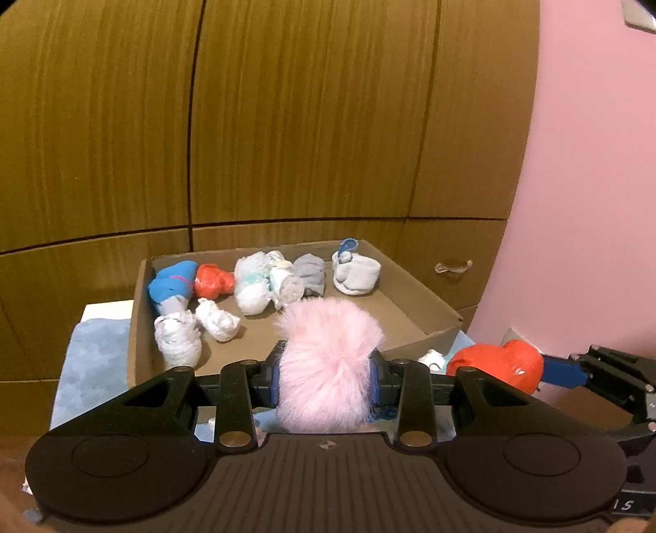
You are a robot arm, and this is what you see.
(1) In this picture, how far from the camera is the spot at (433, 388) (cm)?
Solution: 8.9 cm
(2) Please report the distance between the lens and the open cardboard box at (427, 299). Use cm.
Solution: 33.3 cm
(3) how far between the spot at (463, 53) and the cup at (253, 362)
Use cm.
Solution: not in frame
